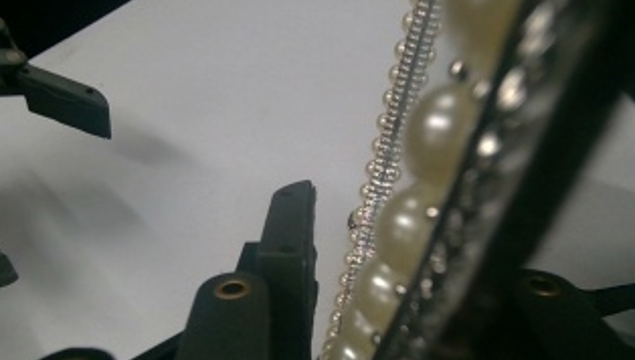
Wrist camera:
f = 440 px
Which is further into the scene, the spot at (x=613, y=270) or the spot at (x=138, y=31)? the spot at (x=138, y=31)
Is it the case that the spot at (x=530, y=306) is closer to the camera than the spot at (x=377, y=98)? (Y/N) Y
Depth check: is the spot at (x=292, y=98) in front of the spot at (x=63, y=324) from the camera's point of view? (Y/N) N
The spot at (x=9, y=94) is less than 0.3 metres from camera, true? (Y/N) Y
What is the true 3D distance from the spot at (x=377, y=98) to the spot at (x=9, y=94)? roughly 0.174 metres
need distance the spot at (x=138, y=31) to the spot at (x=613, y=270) roughly 0.394 metres
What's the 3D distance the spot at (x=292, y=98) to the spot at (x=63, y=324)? roughly 0.156 metres
